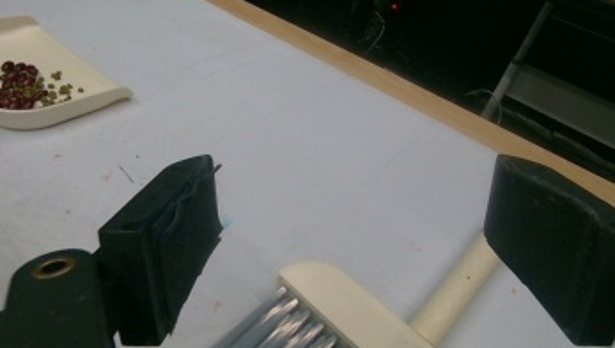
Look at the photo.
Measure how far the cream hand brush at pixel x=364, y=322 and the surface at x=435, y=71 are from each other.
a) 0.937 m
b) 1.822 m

b)

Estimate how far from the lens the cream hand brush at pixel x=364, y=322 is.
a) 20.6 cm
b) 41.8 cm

a)

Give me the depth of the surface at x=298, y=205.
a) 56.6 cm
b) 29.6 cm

b)

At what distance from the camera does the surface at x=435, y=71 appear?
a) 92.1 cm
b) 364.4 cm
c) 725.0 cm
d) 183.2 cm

d)

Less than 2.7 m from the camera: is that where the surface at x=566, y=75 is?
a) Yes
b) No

a)

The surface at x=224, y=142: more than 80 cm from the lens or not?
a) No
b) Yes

a)

